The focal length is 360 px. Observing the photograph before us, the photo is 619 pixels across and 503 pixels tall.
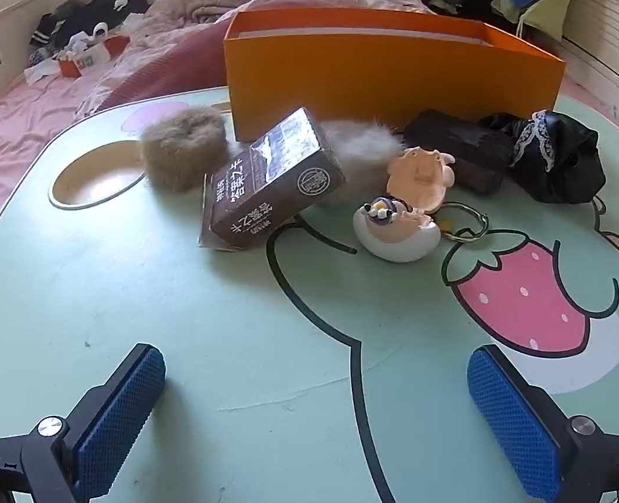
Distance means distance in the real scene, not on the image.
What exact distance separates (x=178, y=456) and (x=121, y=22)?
126.6cm

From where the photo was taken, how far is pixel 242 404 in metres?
0.107

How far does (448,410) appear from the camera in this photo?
10.3 cm

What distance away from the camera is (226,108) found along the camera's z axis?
0.263m

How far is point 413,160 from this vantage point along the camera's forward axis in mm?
162

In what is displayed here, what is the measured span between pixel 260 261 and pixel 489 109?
7.17 inches

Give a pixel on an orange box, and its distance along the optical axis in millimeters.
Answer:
[393, 71], 186 millimeters

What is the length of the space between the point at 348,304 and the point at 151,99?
0.275 metres

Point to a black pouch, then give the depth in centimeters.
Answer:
[463, 147], 16.7 centimeters

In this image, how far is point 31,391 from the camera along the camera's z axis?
10.2 centimetres

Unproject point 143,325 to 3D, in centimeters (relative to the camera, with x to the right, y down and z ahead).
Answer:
(-6.4, 2.9, 12.7)

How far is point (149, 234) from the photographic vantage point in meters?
0.162

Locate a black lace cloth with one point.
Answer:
(557, 153)

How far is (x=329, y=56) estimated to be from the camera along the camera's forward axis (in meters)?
0.179

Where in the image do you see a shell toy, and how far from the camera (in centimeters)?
(399, 229), 13.4 centimeters

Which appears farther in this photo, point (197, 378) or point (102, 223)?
point (102, 223)

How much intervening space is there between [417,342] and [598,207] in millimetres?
171

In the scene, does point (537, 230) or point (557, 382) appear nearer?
point (557, 382)

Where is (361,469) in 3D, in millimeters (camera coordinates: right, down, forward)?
(15, 64, 92)

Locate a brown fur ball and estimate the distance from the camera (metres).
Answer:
(182, 147), 0.169 metres

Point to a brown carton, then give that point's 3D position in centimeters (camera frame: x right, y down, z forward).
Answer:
(270, 188), at (-1.4, -2.3, 13.0)

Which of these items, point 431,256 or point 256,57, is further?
point 256,57

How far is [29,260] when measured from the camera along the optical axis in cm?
15.0
